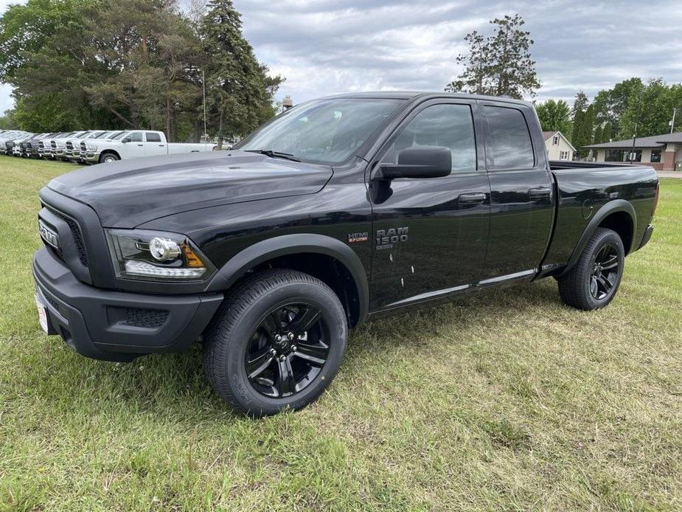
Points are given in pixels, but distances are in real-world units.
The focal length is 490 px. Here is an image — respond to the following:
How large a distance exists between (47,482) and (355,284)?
1.75m

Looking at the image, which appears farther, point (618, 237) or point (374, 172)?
point (618, 237)

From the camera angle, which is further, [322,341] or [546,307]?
[546,307]

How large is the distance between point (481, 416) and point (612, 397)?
0.91 metres

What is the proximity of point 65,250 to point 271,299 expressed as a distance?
40.1 inches

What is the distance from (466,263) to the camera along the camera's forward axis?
11.2 ft

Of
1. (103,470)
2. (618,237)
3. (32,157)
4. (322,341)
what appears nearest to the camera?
(103,470)

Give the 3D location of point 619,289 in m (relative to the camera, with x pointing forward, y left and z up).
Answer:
(5.24, -2.98, -0.36)

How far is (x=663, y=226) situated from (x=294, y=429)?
9.97 m

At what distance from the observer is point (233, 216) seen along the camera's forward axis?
2377 mm

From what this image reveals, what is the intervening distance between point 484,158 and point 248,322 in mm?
2110

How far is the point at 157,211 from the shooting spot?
7.45 feet

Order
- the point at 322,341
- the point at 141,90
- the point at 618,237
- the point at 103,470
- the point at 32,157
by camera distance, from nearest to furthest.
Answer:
the point at 103,470
the point at 322,341
the point at 618,237
the point at 32,157
the point at 141,90

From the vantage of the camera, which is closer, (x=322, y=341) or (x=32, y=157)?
(x=322, y=341)

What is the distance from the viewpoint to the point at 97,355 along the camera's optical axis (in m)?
2.36

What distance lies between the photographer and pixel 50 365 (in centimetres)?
306

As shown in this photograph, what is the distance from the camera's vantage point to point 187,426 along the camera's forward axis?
8.45 feet

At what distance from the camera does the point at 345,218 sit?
2.74 metres

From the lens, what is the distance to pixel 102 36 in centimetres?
3575

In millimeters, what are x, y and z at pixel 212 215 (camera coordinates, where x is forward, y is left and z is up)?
(2332, 610, 191)

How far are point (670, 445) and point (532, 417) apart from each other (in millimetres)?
684

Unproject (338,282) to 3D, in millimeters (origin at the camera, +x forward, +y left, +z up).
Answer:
(2939, 18, -161)

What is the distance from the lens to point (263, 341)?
8.68ft
